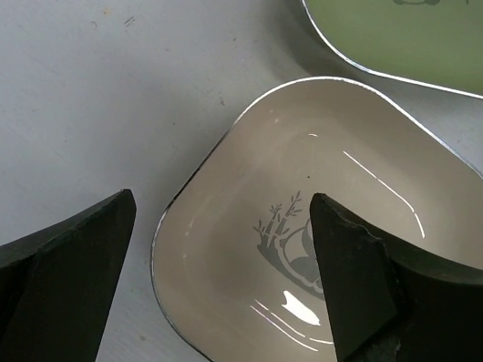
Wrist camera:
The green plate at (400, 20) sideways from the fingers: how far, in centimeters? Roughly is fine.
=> right: 9 cm
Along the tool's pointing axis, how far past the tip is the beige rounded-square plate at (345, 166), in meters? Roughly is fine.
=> 0.04 m
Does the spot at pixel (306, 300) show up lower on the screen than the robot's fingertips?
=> yes
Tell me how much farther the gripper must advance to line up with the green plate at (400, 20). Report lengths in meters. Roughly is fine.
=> 0.10 m
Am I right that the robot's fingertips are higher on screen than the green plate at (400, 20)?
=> no
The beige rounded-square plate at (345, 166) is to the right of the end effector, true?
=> yes
